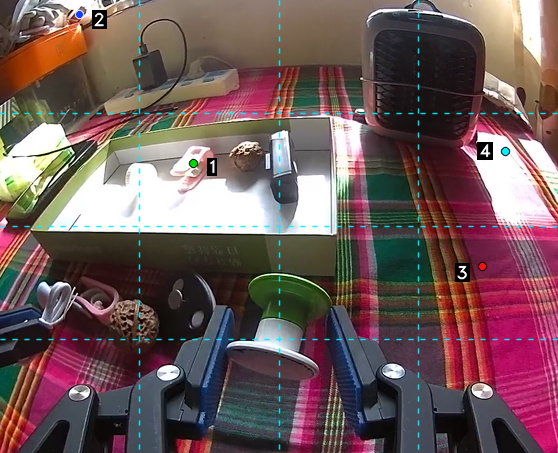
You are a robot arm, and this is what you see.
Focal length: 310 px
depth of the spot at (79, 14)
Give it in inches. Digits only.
16.3

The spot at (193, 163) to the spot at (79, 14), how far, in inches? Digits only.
21.5

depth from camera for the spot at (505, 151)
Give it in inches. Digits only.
10.3

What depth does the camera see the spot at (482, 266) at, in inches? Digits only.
6.6

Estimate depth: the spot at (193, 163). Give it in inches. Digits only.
9.9

